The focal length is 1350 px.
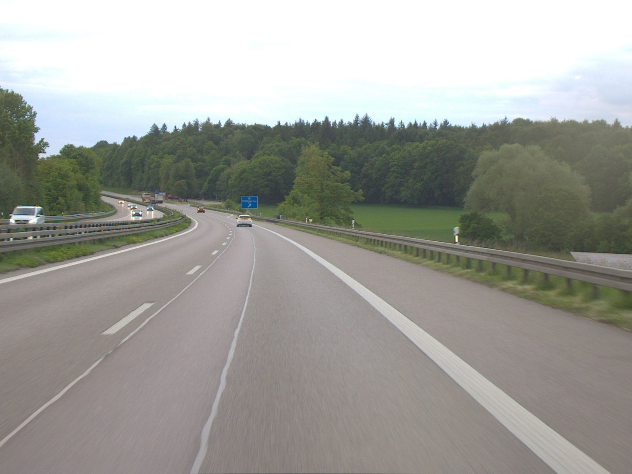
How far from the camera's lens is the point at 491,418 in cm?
1012

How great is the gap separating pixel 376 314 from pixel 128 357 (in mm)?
6841

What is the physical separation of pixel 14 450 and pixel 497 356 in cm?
701

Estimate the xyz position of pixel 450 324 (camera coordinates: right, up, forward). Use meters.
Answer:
(1.83, -1.19, 18.49)

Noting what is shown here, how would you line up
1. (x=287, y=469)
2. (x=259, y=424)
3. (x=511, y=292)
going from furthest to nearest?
1. (x=511, y=292)
2. (x=259, y=424)
3. (x=287, y=469)

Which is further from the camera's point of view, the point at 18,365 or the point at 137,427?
the point at 18,365

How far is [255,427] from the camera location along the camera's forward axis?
31.4ft

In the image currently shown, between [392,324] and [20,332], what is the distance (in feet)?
16.5

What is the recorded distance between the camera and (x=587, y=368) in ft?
44.3

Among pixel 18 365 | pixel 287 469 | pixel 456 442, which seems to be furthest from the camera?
pixel 18 365

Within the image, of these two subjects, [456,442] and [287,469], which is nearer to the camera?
[287,469]

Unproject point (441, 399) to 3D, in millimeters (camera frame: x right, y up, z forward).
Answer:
(1038, -1329, 11181)

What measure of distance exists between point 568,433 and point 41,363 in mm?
6004

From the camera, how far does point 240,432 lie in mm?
9318

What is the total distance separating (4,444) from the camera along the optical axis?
8.71 metres

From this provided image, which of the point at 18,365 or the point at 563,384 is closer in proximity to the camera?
the point at 563,384

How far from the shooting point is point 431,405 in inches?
423

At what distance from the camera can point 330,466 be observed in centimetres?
808

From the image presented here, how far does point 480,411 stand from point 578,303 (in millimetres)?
12177

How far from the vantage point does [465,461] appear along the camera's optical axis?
832 centimetres

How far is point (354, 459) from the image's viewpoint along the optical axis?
8416 millimetres

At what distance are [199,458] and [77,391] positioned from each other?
323cm

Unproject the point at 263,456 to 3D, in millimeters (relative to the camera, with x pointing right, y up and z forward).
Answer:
(-328, -1356, 8406)
